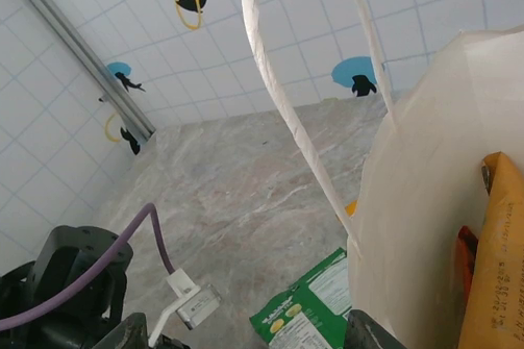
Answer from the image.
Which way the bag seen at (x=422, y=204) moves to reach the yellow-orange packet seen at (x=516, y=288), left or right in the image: right.
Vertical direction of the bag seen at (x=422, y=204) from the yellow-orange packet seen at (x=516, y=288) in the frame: up
